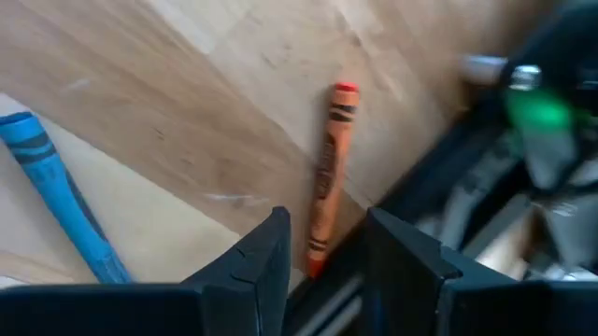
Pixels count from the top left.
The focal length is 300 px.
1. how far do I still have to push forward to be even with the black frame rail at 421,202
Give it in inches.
Roughly 1.3 in
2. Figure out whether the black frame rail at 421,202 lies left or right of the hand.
Right
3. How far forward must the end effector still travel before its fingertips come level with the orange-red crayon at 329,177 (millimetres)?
Roughly 25 mm
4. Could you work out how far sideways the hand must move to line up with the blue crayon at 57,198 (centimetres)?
8.6 cm left
